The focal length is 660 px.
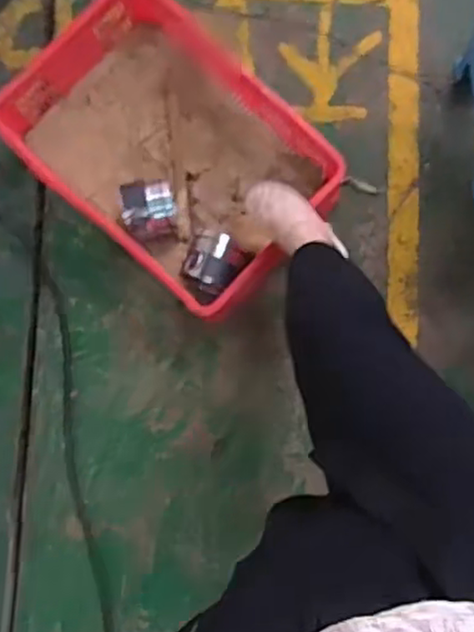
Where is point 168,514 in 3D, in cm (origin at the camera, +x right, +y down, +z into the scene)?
(-13.7, 41.9, 140.5)

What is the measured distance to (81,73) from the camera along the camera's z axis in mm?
1499

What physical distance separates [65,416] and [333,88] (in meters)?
0.93

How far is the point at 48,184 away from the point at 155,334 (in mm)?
387

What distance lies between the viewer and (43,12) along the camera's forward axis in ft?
5.30

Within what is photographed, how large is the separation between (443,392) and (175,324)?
887 millimetres

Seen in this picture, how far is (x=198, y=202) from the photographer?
149.5cm

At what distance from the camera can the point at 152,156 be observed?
151.6 centimetres

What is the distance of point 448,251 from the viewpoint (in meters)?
1.44

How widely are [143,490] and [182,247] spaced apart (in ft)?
1.72

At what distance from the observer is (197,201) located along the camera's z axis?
149.6cm

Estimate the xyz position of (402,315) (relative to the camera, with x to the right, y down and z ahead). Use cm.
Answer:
(36.4, -0.1, 140.9)

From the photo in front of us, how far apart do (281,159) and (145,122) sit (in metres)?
0.30

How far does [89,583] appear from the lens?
139.5cm

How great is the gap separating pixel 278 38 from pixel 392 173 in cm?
40.6

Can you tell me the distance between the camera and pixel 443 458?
48.9 centimetres

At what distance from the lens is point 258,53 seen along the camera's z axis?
1.58 m

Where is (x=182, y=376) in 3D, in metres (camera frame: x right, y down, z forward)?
(-0.106, 0.133, 1.433)

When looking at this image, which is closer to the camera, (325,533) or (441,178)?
(325,533)
